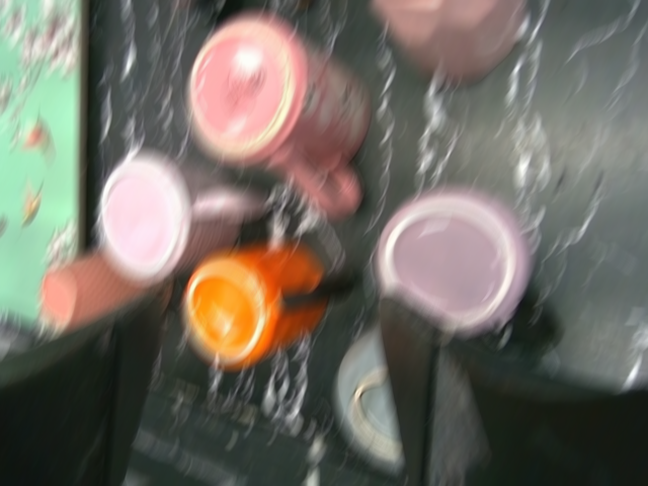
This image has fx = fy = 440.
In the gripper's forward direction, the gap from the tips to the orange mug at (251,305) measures 0.09m.
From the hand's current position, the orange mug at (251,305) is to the left.
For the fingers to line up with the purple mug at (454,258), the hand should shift 0.10m right.
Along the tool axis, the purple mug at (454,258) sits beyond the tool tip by 0.07m.
